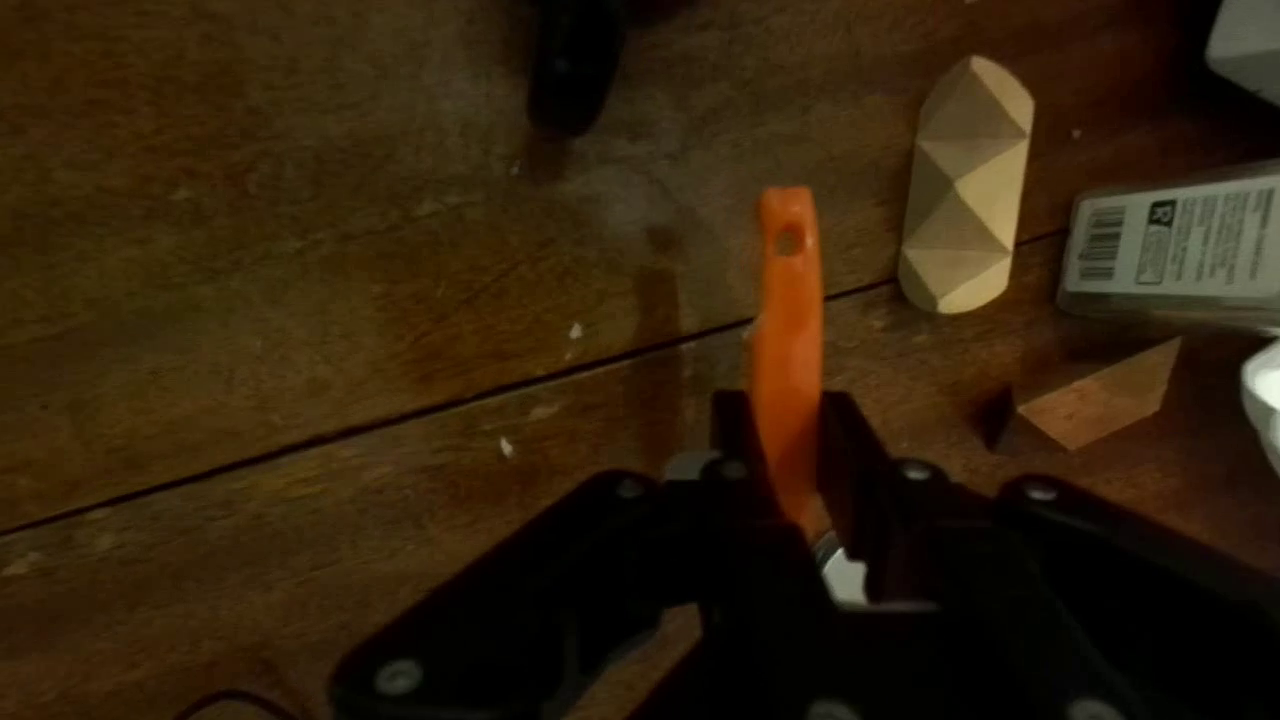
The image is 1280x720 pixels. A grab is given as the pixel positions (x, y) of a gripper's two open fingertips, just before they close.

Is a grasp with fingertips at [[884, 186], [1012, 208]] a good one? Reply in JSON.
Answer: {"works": true}

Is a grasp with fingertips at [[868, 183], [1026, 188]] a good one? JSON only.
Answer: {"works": true}

